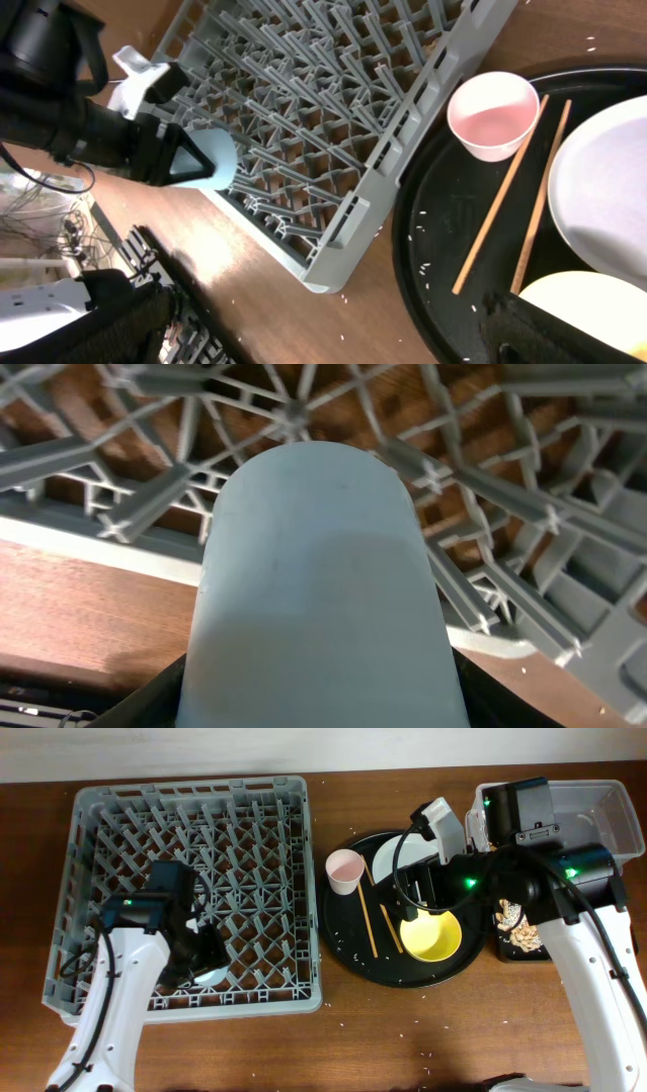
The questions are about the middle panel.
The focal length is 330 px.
How much further away from here is pixel (509,616) than the light blue cup @ (318,566)? [inches] 7.0
Which of these is closer to the viewer: pixel (421,639) or pixel (342,387)? pixel (421,639)
Which of pixel (387,510) or pixel (618,683) is the shorter distance from the camera? pixel (387,510)
Okay, pixel (210,636) versus pixel (58,639): which one's closer to the camera? pixel (210,636)
Quick check: how far is pixel (210,636) from the light blue cup @ (318,566)? [inches] 1.0
